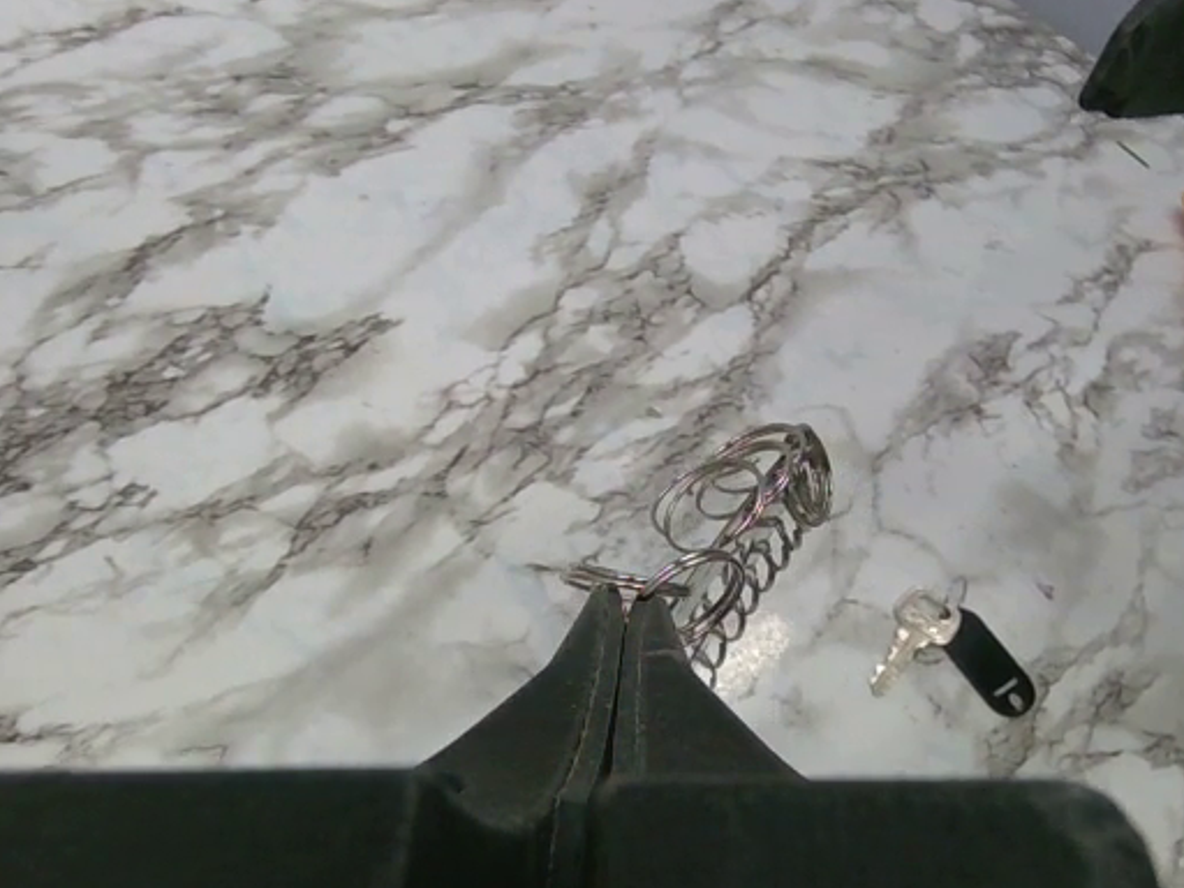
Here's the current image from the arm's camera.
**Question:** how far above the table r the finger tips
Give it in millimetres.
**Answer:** The tips are 170 mm up.

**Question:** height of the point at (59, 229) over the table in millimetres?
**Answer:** It's 0 mm up.

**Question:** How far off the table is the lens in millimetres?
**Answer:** The camera is at 304 mm.

